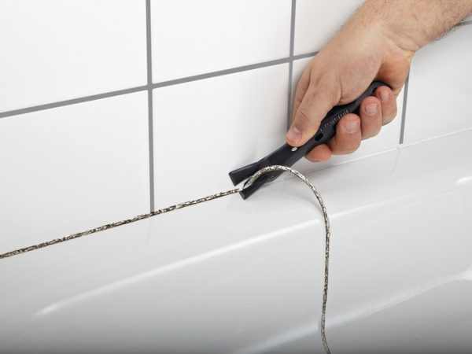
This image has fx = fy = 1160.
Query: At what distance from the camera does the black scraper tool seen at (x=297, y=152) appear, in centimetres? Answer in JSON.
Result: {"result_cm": 115.8}
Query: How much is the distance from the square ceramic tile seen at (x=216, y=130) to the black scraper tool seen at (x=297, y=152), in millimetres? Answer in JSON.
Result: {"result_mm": 86}
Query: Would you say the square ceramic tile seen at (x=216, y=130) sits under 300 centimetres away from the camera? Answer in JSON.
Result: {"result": true}
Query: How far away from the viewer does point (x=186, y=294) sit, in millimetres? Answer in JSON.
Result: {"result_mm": 1103}
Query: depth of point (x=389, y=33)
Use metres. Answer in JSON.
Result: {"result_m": 1.154}
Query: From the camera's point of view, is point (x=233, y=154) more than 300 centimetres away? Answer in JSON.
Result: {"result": false}
